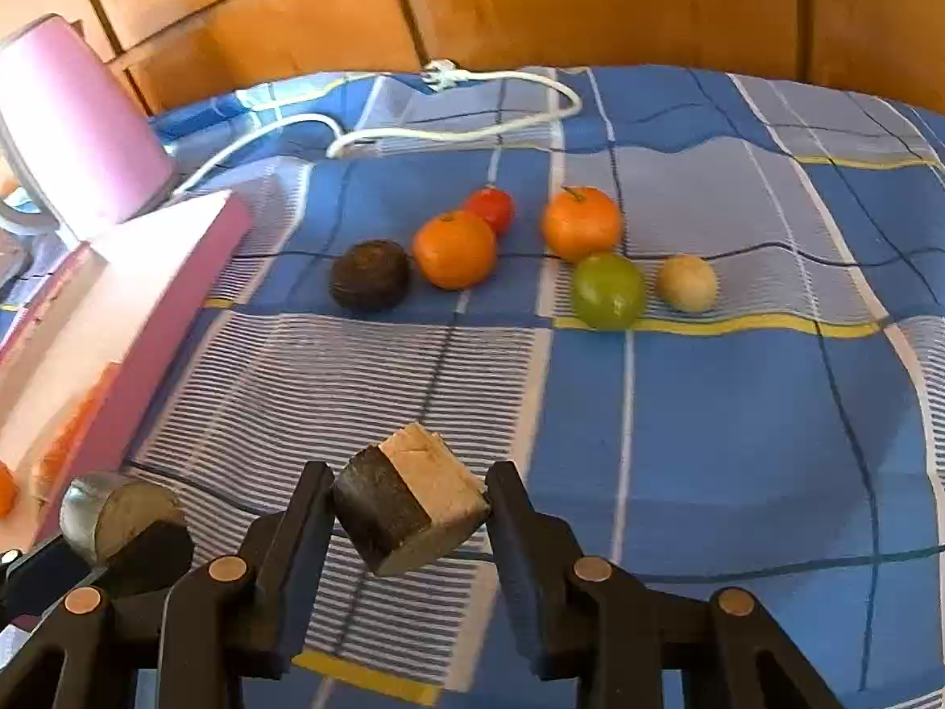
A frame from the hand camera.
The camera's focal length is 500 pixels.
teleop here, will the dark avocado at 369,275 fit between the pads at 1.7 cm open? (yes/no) No.
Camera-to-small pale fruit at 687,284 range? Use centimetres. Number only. 17.9
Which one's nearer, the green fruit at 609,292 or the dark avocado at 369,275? green fruit
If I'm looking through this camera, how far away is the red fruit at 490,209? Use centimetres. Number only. 24.9
